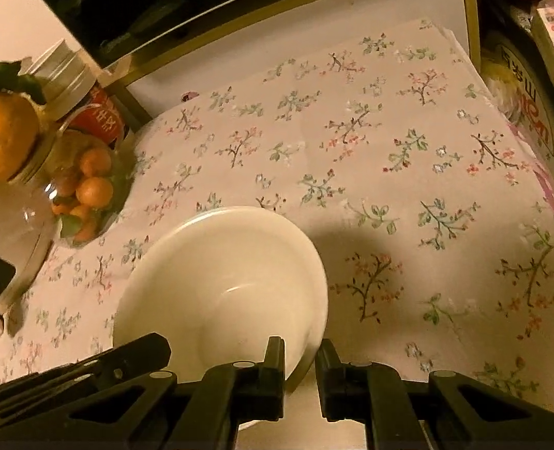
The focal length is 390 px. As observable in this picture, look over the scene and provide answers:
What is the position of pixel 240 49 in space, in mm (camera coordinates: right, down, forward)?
(-49, -230, 464)

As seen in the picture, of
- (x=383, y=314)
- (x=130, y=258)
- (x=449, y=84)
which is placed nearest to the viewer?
(x=383, y=314)

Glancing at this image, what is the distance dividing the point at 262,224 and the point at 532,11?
0.649m

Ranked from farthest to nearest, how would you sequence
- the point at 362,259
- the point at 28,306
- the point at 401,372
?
the point at 28,306
the point at 362,259
the point at 401,372

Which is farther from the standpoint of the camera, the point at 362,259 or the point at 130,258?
the point at 130,258

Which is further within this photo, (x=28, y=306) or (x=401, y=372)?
(x=28, y=306)

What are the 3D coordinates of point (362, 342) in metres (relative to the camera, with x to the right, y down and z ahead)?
(0.060, 0.082, 0.256)

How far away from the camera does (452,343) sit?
0.752 feet

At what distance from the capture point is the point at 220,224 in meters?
0.188

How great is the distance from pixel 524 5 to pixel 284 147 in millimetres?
538

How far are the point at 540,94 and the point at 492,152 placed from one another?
376 millimetres

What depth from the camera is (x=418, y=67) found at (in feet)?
1.229

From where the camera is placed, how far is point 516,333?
21.2 cm

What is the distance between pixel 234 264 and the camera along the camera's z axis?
194 millimetres

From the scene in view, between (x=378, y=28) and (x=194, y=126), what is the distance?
266 millimetres

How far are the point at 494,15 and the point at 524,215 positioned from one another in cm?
54.2

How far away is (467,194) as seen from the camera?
0.918ft

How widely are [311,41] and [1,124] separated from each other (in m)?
0.378

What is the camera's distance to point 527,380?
19.3cm

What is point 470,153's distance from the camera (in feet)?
0.972

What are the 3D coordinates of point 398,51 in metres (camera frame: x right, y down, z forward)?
(0.138, -0.205, 0.400)

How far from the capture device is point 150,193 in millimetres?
431

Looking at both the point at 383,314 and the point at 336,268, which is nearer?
the point at 383,314
